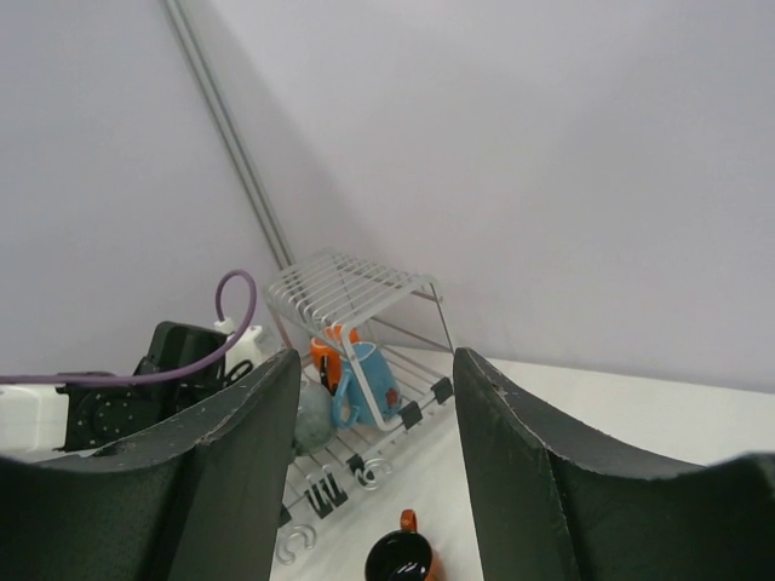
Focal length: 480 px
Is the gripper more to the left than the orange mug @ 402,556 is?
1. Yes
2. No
1
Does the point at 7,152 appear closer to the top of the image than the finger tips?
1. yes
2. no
1
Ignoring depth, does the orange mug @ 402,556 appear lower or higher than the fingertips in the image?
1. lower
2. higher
1
